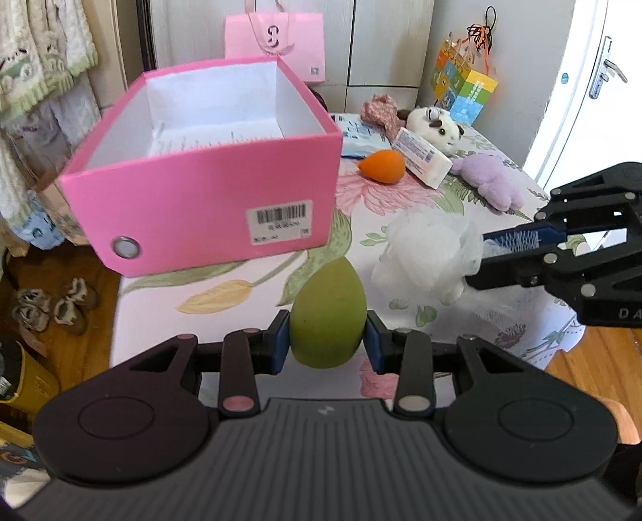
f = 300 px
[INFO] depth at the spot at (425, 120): 0.365 metres
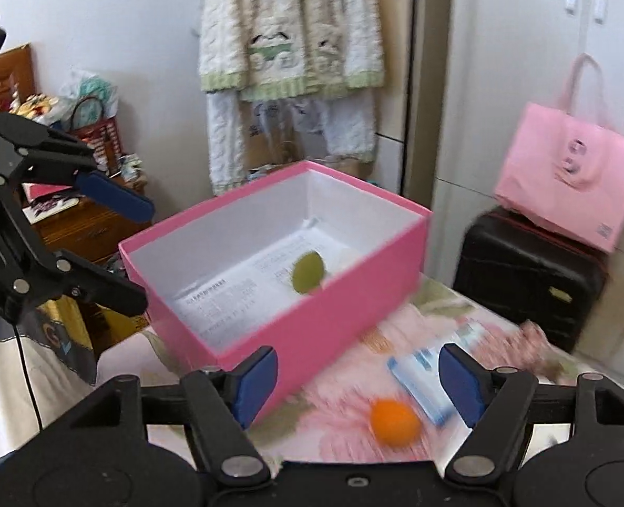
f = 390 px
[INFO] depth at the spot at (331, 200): 0.538 metres
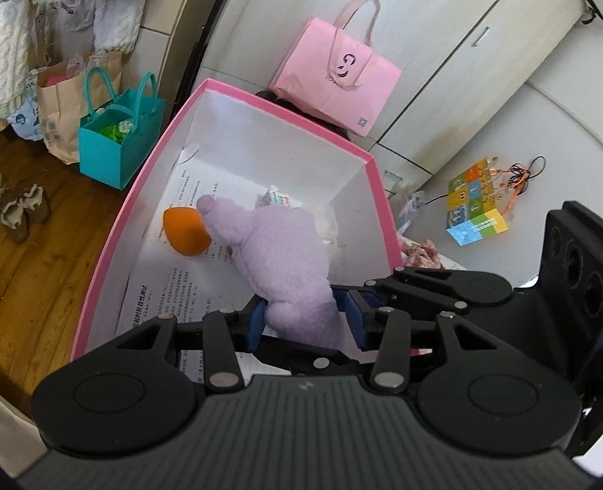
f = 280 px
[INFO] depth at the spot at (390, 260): 0.236 metres
